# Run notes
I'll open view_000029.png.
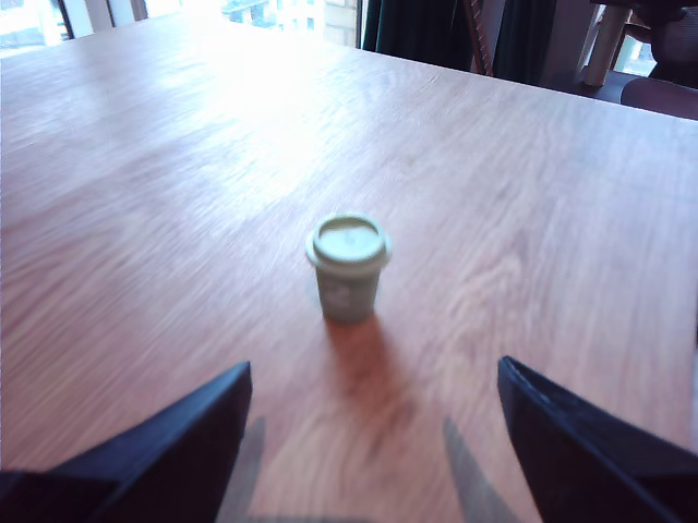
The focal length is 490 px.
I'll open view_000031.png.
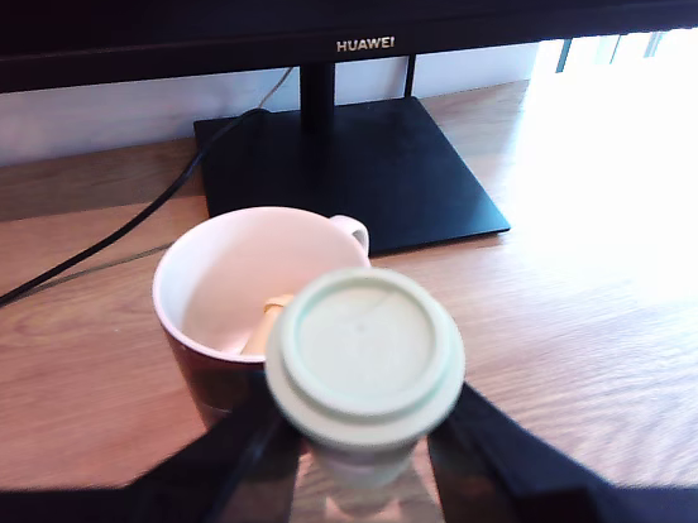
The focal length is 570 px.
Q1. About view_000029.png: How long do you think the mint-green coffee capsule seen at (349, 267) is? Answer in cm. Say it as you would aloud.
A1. five centimetres

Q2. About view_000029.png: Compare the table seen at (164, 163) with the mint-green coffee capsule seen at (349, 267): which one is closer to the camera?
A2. the mint-green coffee capsule

